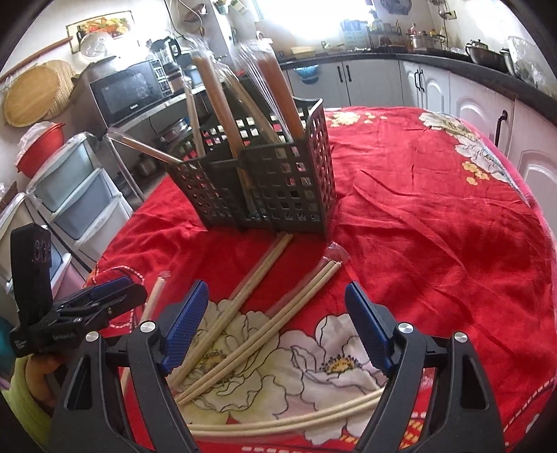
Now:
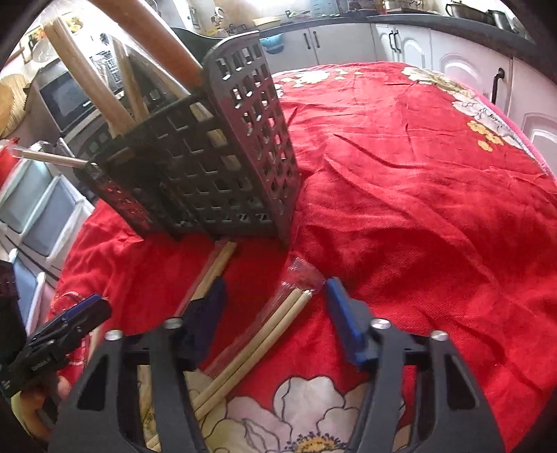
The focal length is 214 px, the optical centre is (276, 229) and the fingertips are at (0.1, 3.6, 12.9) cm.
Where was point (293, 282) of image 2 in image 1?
[329, 257]
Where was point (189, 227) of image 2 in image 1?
[258, 221]
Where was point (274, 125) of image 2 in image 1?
[326, 161]
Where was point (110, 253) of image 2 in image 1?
[177, 237]
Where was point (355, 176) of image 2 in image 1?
[372, 198]
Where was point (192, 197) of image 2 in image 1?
[270, 200]
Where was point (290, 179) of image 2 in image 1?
[331, 197]
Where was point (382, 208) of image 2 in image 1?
[387, 217]
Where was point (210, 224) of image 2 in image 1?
[276, 220]
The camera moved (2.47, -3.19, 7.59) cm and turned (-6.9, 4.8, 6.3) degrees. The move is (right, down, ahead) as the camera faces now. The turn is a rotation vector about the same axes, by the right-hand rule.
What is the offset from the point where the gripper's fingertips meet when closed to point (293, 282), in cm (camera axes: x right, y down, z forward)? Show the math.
Same point in image 1: (329, 257)
Lens distortion: small
With the camera's turn undone = (329, 257) rotated by (6.9, -4.8, -6.3) degrees = (311, 226)
Parallax in y = 226 - 282 = -56 px
Pixels from centre = 226 - 229 = -3 px
Depth = (focal length · move down - pixels from centre · move ahead) / parallax = (214 · (-3.19) - (-3) · 7.59) / (-56) = (-682.66 - (-22.77)) / (-56) = -659.89 / (-56) = 11.8 cm
Right of the camera = (x - centre x) · depth / focal length = (293 - 276) · 11.8 / 214 = 0.9 cm
Down from the camera = (y - centre y) · depth / focal length = (282 - 229) · 11.8 / 214 = 2.9 cm
Offset = (right, down, depth) - fingertips = (0.9, 2.9, 11.8) - (0.1, 3.6, 12.9) = (0.8, -0.7, -1.1) cm
If I closed now, would that point be between the fingertips? yes
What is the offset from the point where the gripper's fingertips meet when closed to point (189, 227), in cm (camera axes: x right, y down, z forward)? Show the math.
Same point in image 1: (258, 221)
Lens distortion: too large to triangulate
Estimated depth ≈ 16.1 cm
Right of the camera ≈ -6.9 cm
Down from the camera ≈ -0.2 cm
Offset = (right, down, depth) - fingertips = (-6.9, -0.2, 16.1) - (0.1, 3.6, 12.9) = (-7.0, -3.8, 3.2) cm
If I closed now, would that point be between the fingertips? no
